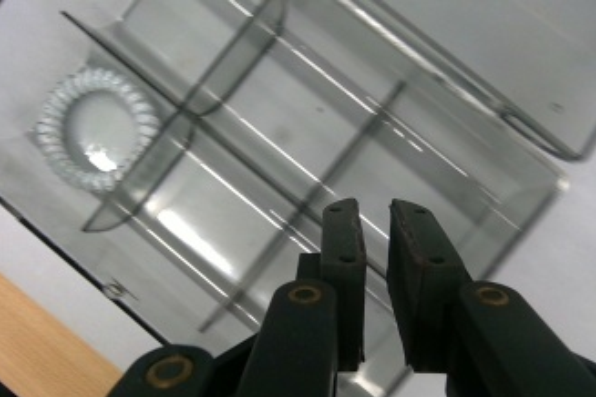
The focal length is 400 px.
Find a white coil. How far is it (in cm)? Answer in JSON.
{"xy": [92, 79], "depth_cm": 17.1}
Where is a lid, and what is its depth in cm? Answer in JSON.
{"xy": [545, 59], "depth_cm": 16.4}
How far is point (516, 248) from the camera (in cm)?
16.4
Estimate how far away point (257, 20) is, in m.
0.169
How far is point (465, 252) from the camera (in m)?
0.165
